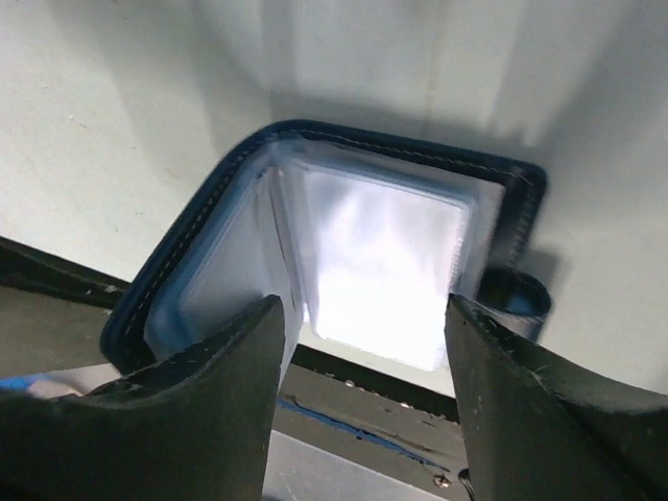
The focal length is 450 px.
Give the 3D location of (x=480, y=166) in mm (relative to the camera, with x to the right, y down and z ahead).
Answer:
(40, -23, 119)

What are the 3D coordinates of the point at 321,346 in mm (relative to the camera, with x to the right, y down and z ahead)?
(-6, 50, 235)

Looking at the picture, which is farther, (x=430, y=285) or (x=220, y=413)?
(x=430, y=285)

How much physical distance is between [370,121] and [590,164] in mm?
59

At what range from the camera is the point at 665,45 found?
0.279ft

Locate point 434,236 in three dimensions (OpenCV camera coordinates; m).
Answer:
(0.031, -0.004, 0.135)

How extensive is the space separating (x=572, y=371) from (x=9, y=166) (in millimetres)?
261

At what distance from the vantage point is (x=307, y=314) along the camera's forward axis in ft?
0.65

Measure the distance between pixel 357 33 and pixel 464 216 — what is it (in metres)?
0.06

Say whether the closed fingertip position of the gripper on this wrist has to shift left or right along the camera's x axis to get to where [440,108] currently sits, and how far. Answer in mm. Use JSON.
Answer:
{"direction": "right", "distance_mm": 18}

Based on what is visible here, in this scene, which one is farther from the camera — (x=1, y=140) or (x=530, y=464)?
(x=1, y=140)

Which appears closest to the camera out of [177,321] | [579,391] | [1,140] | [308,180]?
[579,391]

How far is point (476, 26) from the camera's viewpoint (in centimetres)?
9.8

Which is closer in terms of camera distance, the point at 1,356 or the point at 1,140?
the point at 1,356

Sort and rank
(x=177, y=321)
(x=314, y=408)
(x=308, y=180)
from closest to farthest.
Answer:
(x=177, y=321)
(x=308, y=180)
(x=314, y=408)

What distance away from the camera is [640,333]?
0.14 metres

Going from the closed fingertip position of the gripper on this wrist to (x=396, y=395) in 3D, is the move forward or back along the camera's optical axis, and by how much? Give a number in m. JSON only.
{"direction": "forward", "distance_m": 0.090}

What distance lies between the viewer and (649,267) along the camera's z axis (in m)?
0.12

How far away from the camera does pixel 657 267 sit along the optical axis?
0.395ft

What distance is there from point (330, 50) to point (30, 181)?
189 millimetres

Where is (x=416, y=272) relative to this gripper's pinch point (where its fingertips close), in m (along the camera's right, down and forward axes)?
(0.018, -0.010, 0.001)

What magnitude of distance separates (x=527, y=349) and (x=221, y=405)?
6.4cm

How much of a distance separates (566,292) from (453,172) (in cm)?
5.8

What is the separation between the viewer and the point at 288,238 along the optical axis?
162mm

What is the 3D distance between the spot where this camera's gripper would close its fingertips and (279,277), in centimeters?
3.4

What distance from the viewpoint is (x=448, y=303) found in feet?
0.46

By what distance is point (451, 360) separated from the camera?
0.438 ft
